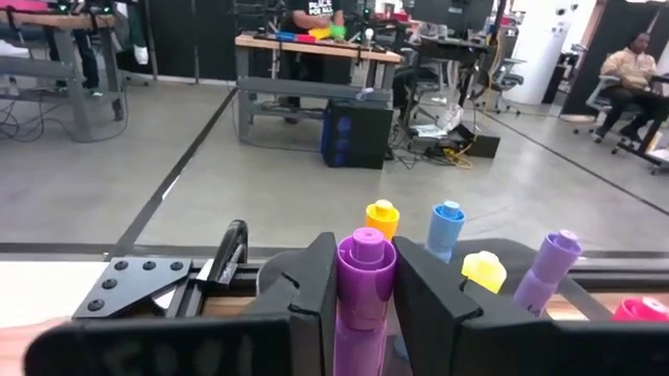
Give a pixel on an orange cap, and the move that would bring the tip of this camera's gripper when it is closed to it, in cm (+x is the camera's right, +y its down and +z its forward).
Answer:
(382, 218), offset (1.4, -0.4, 7.5)

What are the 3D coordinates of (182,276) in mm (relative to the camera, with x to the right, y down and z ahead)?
(-119, 65, 258)

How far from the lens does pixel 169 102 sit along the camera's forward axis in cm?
363.1

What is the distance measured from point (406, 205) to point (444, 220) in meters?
2.096

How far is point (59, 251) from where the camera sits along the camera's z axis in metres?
1.497

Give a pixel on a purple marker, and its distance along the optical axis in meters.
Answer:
[365, 281], 0.093 meters

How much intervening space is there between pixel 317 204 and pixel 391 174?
78.5 cm

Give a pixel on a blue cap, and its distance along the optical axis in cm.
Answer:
(447,213), 19.5 cm

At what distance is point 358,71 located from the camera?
2.869 metres

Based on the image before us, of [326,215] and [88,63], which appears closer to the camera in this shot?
[326,215]

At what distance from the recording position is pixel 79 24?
7.570 ft

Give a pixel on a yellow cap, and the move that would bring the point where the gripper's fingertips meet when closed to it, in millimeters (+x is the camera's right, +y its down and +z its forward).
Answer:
(483, 271), offset (55, 17, 42)

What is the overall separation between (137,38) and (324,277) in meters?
4.580

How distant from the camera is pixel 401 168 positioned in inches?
109.19

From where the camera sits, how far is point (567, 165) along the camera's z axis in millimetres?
3321

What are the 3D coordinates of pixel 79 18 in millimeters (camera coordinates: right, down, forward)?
(-1766, -1187, 2297)

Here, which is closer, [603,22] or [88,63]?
[88,63]

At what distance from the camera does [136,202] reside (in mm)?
1902

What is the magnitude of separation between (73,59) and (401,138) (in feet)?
8.876

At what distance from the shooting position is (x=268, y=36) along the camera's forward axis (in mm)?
2517

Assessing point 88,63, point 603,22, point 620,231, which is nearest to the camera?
point 620,231
